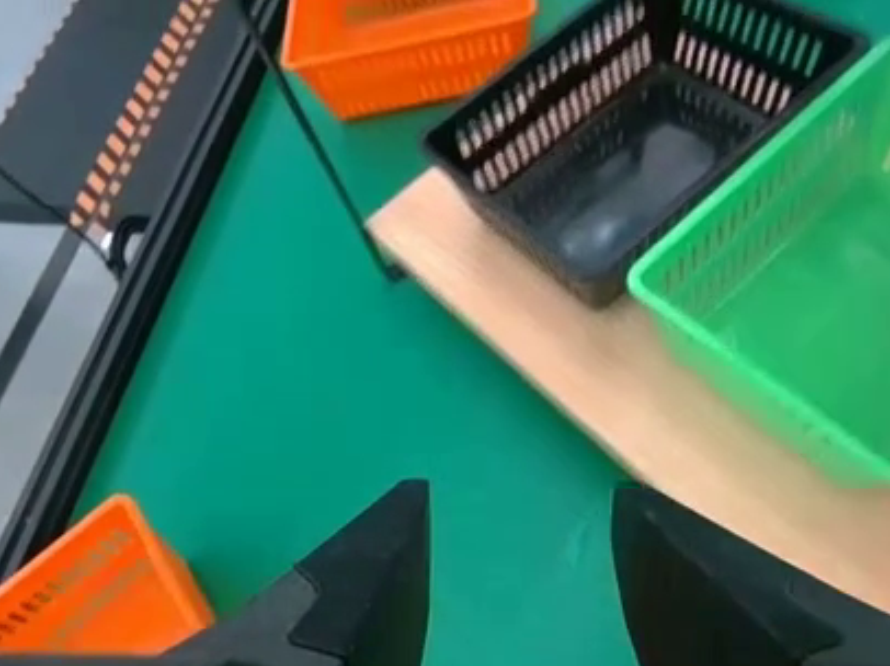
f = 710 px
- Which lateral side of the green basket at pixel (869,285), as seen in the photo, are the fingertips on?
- Left
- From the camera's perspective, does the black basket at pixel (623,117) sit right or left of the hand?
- Right
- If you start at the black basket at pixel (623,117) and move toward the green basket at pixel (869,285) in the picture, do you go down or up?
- Down
